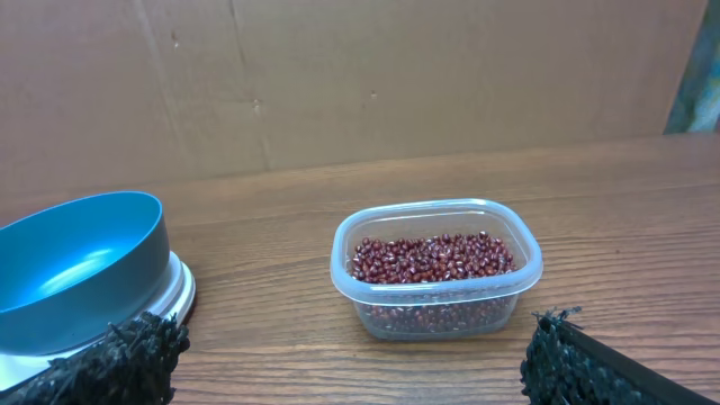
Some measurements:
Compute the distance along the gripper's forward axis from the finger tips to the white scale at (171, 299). About 190mm.
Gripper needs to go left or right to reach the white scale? Left.
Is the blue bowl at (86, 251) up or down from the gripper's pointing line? Down.
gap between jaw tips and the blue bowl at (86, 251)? About 391mm.
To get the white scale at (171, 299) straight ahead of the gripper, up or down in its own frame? Down.
